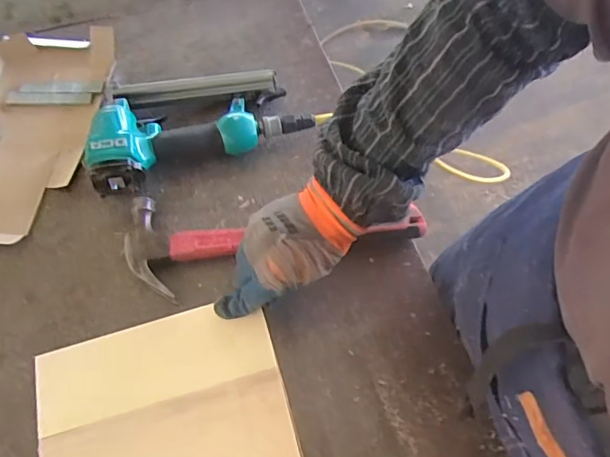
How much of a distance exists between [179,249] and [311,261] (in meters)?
0.170

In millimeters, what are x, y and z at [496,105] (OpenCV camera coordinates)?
(148, -96, 404)

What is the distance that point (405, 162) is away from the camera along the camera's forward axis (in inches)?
17.08

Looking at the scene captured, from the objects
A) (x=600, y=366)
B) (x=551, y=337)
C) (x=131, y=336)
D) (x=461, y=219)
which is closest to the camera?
(x=600, y=366)

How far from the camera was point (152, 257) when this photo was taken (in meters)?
0.559

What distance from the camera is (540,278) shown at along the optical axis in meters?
0.358

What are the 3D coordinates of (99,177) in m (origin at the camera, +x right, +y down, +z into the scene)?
(-0.227, -0.057, 0.575)

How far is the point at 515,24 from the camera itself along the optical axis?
0.348 m

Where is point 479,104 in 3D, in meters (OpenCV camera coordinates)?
(0.134, -0.095, 0.399)

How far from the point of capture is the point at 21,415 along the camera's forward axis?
505 millimetres

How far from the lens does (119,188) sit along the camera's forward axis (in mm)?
594

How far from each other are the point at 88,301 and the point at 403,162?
1.205 ft

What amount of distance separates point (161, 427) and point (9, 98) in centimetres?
48.4

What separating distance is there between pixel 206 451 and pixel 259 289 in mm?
151

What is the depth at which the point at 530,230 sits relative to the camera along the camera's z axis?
16.03 inches

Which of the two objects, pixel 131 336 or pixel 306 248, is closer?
pixel 306 248

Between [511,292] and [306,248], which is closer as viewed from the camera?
[511,292]

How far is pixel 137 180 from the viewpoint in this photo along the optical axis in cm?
60.0

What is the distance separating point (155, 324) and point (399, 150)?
29.6 cm

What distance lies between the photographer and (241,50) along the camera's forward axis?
72.4 cm

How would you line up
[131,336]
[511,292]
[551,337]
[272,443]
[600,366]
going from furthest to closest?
[131,336] → [272,443] → [511,292] → [551,337] → [600,366]

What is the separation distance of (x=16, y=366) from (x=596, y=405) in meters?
0.520

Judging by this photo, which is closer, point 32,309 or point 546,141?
point 32,309
